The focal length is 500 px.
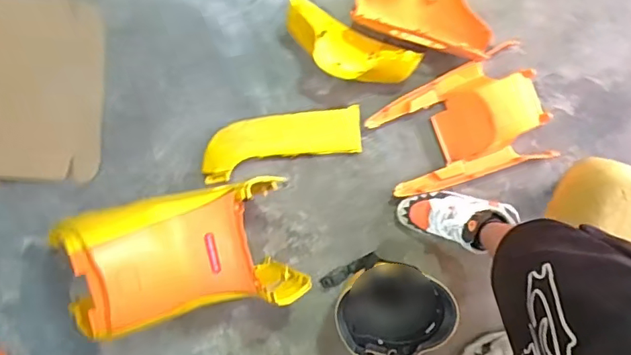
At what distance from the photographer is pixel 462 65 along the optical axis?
43.22 inches

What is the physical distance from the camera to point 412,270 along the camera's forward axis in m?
1.096

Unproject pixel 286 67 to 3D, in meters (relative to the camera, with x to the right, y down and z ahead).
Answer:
(-0.067, -0.260, 1.189)

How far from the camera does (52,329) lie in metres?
1.372

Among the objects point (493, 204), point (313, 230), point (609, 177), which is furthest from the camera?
point (313, 230)

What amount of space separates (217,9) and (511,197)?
80.9 cm

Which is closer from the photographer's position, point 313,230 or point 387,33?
point 387,33

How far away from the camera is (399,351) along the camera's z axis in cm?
112.8

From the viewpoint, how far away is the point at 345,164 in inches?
46.59

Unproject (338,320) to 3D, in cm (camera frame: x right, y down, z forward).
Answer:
(5.1, 31.6, 110.7)

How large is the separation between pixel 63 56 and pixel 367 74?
77.0cm

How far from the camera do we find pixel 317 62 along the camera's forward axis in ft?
3.448

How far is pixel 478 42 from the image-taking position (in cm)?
106.9

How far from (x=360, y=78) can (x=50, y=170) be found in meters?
0.787

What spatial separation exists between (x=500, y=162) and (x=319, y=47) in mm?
482

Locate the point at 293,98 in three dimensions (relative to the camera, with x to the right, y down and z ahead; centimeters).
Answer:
(-5.2, -18.8, 120.4)

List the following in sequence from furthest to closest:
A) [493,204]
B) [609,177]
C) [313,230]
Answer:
[313,230] > [493,204] > [609,177]

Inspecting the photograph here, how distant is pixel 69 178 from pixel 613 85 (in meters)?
1.294

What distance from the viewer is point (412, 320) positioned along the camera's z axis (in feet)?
3.731

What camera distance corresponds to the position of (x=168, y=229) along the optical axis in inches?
40.25

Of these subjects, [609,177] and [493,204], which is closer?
[609,177]

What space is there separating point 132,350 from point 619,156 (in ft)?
4.071
